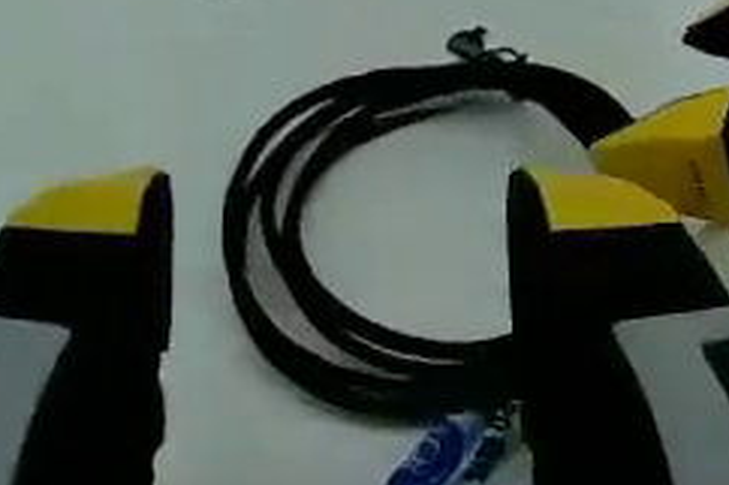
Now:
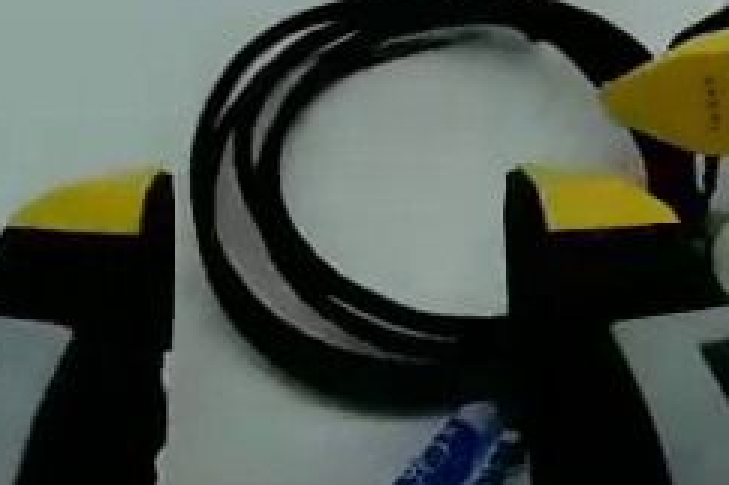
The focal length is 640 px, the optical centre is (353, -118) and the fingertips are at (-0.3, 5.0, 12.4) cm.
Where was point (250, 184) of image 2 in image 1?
[274, 241]
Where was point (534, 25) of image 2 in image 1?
[521, 87]
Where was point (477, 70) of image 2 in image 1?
[473, 134]
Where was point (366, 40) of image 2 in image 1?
[371, 112]
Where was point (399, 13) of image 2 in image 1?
[400, 85]
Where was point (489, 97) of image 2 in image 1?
[485, 157]
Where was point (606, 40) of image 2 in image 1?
[592, 101]
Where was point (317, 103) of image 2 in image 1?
[332, 171]
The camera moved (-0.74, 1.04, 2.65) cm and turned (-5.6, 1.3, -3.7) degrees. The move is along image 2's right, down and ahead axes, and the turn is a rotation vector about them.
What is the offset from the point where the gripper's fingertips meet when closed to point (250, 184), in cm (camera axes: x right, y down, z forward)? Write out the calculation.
Match in image 1: (274, 241)
Lens distortion: too large to triangulate
Depth by eye ≈ 14.7 cm
Right of the camera ≈ -2.6 cm
Down from the camera ≈ 7.6 cm
From the fingertips = (right, down, depth) - fingertips = (-2.6, 7.6, 14.7) - (-0.3, 5.0, 12.4) = (-2.3, 2.6, 2.3) cm
Is that point where the fingertips would close? no
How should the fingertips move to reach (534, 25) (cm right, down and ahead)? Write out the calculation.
Match in image 1: (521, 87)
Lens distortion: noticeable, but triangulation still works here
Without the rotation = (521, 87) rotated by (5.6, -1.3, 3.7) degrees = (490, 29)
Parallax in x = 490 - 534 = -44 px
Pixels from centre = 490 - 353 = 137 px
Depth = (focal length * move right - pixels from centre * move ahead) / parallax = (640 * (-0.74) - 137 * 2.65) / (-44) = (-473.6 - 363.05) / (-44) = -836.65 / (-44) = 19.0 cm
Right of the camera ≈ 5.6 cm
Down from the camera ≈ 4.5 cm
From the fingertips = (right, down, depth) - fingertips = (5.6, 4.5, 19.0) - (-0.3, 5.0, 12.4) = (5.9, -0.5, 6.6) cm
Is that point where the fingertips would close? no
